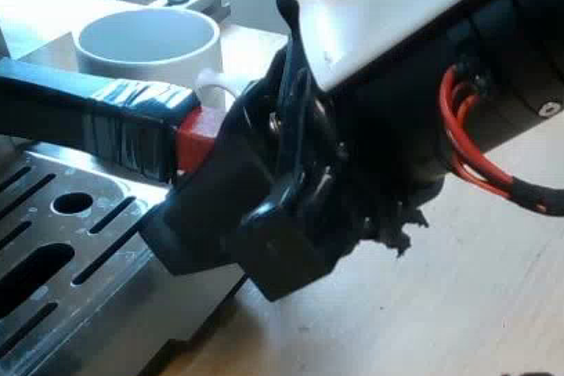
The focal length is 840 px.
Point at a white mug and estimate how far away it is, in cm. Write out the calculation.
Pixel: (166, 44)
Edges: (84, 27), (222, 64)
Span in pixels = √((222 - 84)² + (64 - 27)²) = 143 px
Physical span ≈ 8.2 cm
Depth = focal length × physical span / span in pixels = 840 × 8.2 / 143 = 48.2 cm
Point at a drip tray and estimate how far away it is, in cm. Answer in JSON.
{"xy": [28, 286], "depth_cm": 36.4}
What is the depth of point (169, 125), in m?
0.263
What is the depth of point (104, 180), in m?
0.417
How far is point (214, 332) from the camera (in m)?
0.413
